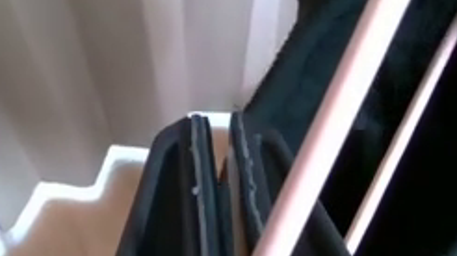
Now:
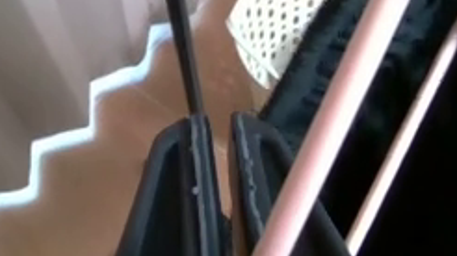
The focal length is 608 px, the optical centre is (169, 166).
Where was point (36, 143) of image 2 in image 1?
[113, 148]
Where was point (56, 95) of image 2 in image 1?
[151, 111]
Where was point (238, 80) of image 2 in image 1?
hidden
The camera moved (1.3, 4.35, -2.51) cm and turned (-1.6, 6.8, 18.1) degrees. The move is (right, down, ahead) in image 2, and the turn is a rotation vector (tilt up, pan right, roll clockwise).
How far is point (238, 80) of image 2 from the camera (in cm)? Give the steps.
In image 1: hidden, so can't triangulate
Depth ~ 144.6 cm
